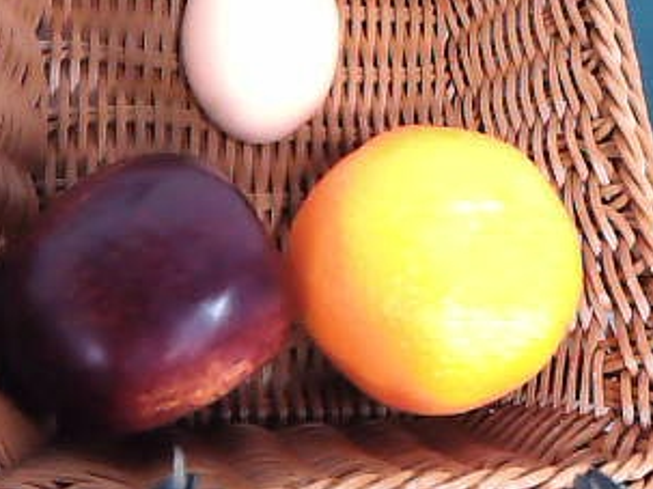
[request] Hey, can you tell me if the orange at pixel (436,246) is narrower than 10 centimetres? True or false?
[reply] True.
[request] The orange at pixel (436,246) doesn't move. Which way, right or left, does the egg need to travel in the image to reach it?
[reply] Right.
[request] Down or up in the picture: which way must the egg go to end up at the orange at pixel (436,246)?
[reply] Down.
